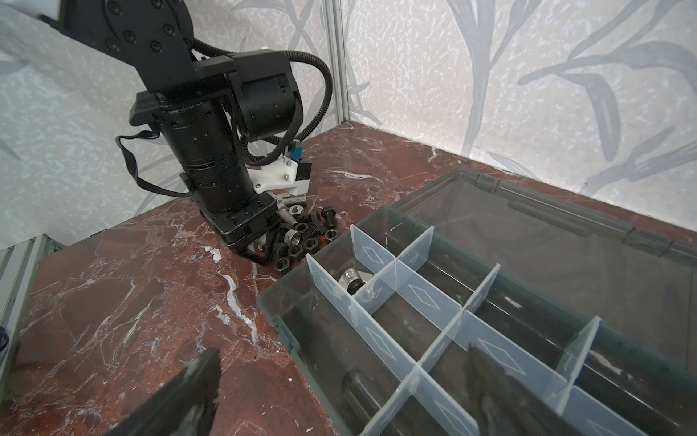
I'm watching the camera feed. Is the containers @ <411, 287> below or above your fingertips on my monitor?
above
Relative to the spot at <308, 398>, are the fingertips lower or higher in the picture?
higher
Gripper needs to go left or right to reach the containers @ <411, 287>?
right
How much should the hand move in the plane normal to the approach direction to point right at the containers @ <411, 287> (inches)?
3.0 right; 3.4 down
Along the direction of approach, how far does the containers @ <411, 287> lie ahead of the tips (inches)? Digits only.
5.3
